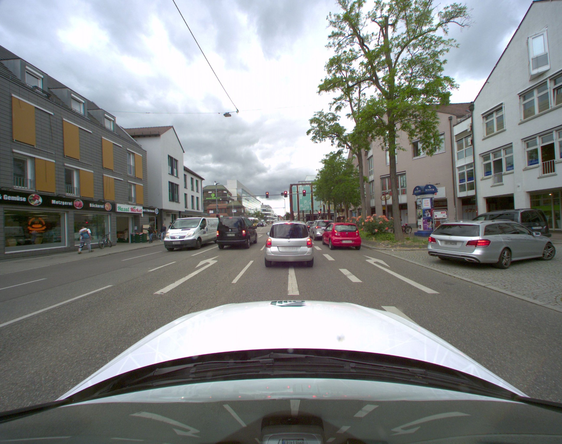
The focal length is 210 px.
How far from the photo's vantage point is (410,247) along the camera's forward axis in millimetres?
10496

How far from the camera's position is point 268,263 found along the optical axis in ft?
23.3

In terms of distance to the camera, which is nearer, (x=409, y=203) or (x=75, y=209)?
(x=75, y=209)

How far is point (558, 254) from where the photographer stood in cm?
808

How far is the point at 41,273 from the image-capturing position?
24.1ft

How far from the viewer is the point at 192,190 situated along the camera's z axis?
122ft

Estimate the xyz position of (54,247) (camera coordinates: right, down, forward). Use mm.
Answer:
(-13758, 1559, 12573)

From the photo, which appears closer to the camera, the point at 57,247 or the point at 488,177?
the point at 57,247

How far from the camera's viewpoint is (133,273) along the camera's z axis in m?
6.47

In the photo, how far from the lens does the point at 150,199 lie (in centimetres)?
2342

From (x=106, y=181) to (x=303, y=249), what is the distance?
57.4 feet

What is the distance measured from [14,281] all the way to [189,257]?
492 centimetres

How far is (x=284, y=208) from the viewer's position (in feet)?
215

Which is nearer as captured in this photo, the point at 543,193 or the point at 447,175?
the point at 543,193

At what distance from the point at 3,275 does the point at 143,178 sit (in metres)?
14.5

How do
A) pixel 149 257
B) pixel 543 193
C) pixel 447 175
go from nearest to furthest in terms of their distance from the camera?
pixel 149 257 → pixel 543 193 → pixel 447 175

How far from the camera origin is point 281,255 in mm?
6732

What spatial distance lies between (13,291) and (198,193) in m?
36.1

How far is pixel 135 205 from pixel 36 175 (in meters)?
7.55

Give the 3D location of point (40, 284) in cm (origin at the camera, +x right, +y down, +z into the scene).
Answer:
(-674, 173, 581)

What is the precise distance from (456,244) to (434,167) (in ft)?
73.5

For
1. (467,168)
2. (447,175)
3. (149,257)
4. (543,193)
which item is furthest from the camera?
(447,175)

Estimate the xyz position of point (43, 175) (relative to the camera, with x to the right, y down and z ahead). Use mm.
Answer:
(-13655, -2535, 11868)
